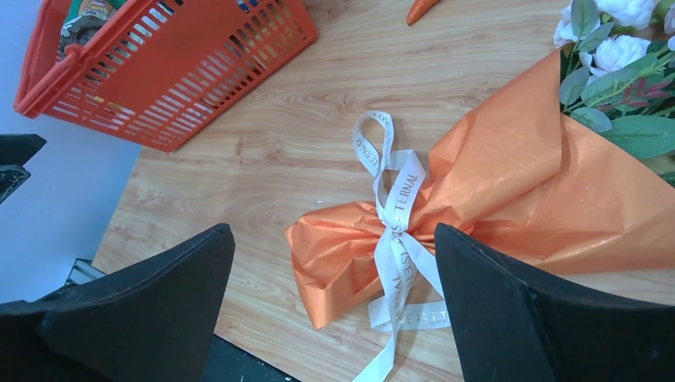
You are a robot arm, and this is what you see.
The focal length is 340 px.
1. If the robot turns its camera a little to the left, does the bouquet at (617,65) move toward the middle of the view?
no
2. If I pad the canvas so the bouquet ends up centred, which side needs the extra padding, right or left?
right
